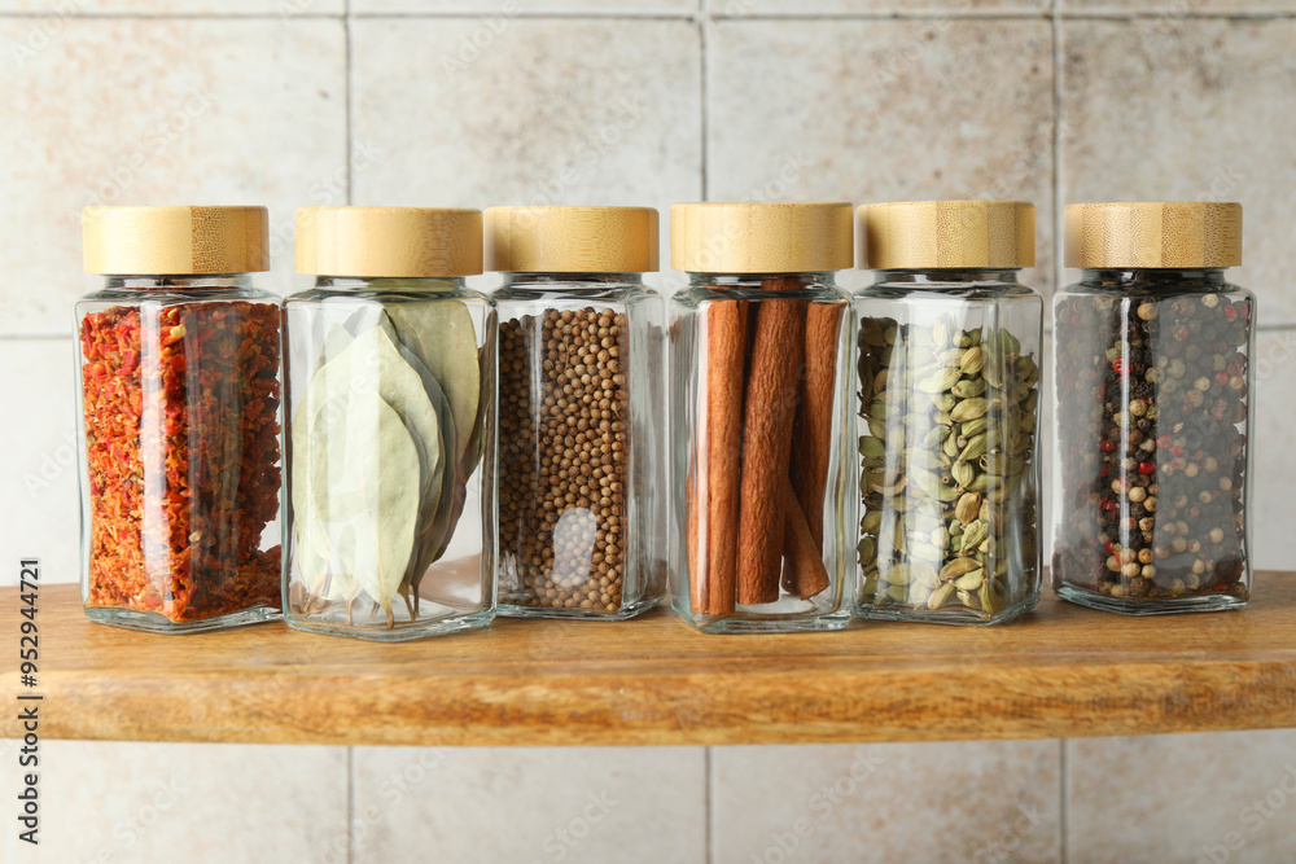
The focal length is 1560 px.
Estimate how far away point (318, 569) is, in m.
0.383
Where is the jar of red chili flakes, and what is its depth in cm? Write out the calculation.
Position in the image: (178, 417)
Opposite edges: (178, 207), (182, 631)
Size in the image = √((182 − 178)² + (631 − 207)²) = 424 px
Real size ≈ 10.5 cm
Depth = focal length × real size / size in the image = 1560 × 10.5 / 424 = 38.6 cm
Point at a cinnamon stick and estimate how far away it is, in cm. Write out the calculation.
Position in the image: (769, 443)
Opposite edges: (753, 604), (782, 280)
Size in the image = √((782 − 753)² + (604 − 280)²) = 325 px
Real size ≈ 7.9 cm
Depth = focal length × real size / size in the image = 1560 × 7.9 / 325 = 37.9 cm
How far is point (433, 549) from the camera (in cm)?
38.1
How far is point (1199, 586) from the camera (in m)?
0.394
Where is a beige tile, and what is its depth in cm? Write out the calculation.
Position in the image: (528, 112)
Opposite edges: (354, 112), (699, 114)
Size in the image = √((699 − 354)² + (114 − 112)²) = 345 px
Real size ≈ 11.2 cm
Depth = focal length × real size / size in the image = 1560 × 11.2 / 345 = 50.6 cm
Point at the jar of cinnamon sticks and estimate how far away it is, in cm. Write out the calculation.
Position in the image: (761, 416)
Opposite edges: (761, 206), (761, 630)
Size in the image = 630 − 206 = 424 px
Real size ≈ 10.3 cm
Depth = focal length × real size / size in the image = 1560 × 10.3 / 424 = 37.9 cm
